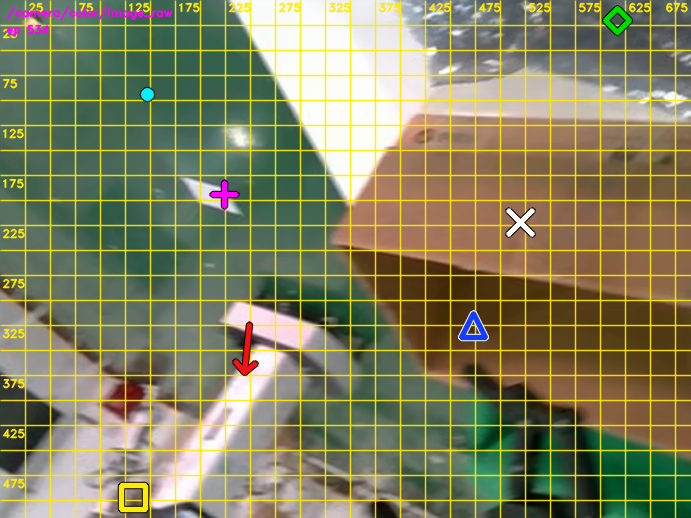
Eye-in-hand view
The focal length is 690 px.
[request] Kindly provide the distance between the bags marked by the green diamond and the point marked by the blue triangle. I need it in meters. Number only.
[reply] 0.40
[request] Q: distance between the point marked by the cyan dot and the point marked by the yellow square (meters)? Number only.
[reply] 1.86
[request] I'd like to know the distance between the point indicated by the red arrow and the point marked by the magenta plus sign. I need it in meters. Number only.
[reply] 0.97
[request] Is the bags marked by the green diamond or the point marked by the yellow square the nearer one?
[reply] bags marked by the green diamond
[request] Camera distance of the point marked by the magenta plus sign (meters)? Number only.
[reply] 3.00
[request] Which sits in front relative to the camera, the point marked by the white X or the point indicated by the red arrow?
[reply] point marked by the white X
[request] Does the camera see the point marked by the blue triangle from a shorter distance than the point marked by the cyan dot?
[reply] yes
